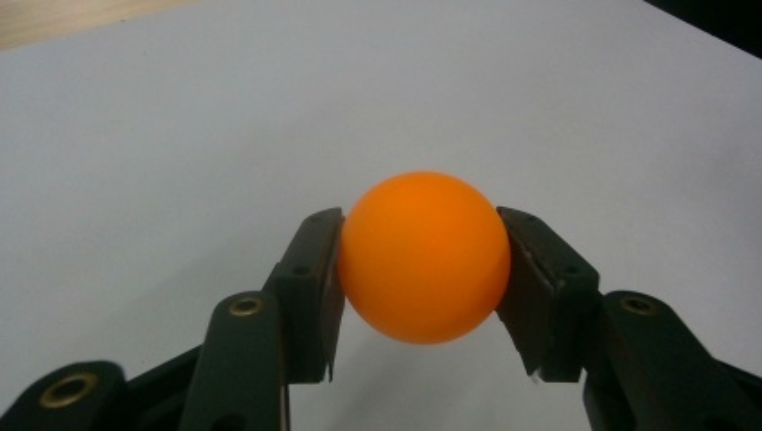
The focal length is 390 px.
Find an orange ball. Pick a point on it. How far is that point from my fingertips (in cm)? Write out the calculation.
Where the fingertips would meet: pixel (414, 241), depth ≈ 11.4 cm
Orange ball: pixel (425, 250), depth ≈ 6.7 cm
Forward = object depth - fingertip depth = 6.7 - 11.4 = -4.7 cm
Right of the fingertips ≈ -0.2 cm
Down from the fingertips ≈ -0.1 cm
Distance = √(forward² + right² + down²) = √((-4.7)² + (-0.2)² + (-0.1)²) = 4.7 cm
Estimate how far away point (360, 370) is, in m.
0.149
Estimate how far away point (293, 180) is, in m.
0.193
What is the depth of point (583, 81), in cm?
28.0
